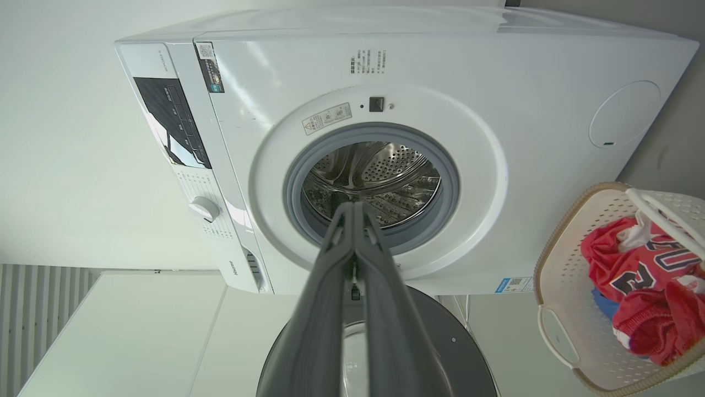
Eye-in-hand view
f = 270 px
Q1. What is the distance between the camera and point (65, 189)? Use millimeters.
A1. around 1264 millimeters

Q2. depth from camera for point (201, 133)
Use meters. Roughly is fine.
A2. around 0.43 meters

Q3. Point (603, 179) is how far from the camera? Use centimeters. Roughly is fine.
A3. around 48 centimeters

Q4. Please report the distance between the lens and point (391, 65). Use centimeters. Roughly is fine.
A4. around 36 centimeters

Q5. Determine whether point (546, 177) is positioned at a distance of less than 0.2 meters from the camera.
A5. no

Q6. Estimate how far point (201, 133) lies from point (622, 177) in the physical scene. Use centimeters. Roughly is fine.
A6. around 76 centimeters

